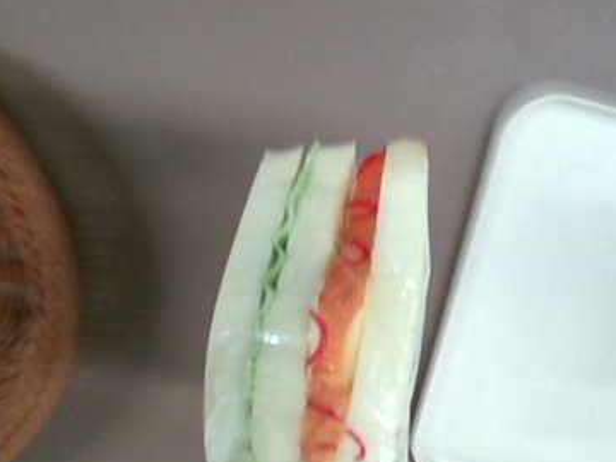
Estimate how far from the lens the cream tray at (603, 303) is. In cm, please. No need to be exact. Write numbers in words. Forty-one centimetres
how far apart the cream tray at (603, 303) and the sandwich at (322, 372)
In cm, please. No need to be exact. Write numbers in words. Thirty-three centimetres
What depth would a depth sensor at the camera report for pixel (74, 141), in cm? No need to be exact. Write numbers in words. Forty-one centimetres
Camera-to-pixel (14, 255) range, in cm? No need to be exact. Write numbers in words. Forty-one centimetres
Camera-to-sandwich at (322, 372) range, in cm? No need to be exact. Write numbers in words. Fourteen centimetres
